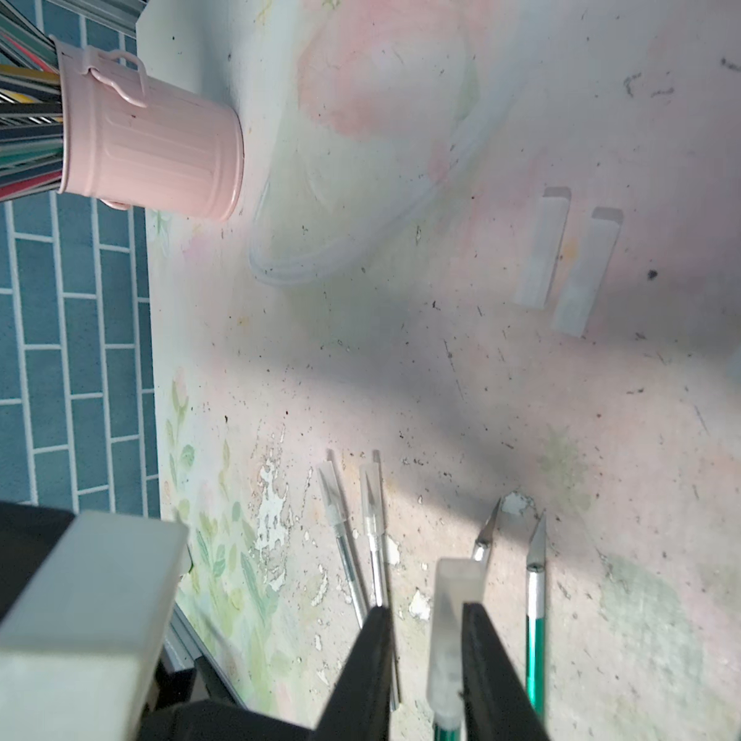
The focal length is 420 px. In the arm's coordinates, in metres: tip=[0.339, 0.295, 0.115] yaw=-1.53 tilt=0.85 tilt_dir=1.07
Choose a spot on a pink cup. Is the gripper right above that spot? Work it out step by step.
Pink cup: pixel (152, 142)
Going straight down, the gripper lands at: (444, 604)
Offset right in the image: about -0.289 m
Offset up in the image: about 0.198 m
Image right, in the arm's axes = (cos(yaw), sin(yaw)) = (cos(-1.53), sin(-1.53)) = (0.041, -0.999)
Image up, in the arm's axes = (-sin(yaw), cos(yaw)) = (0.999, 0.041)
Move = offset right * image right + offset up * image up = -0.289 * (0.041, -0.999) + 0.198 * (0.999, 0.041) = (0.186, 0.297) m
New position = tip + move = (0.339, 0.295) + (0.186, 0.297) = (0.525, 0.592) m
Distance to move = sqrt(0.186^2 + 0.297^2) = 0.350 m
Lined up (within 0.02 m)? 0.350 >= 0.02, so no
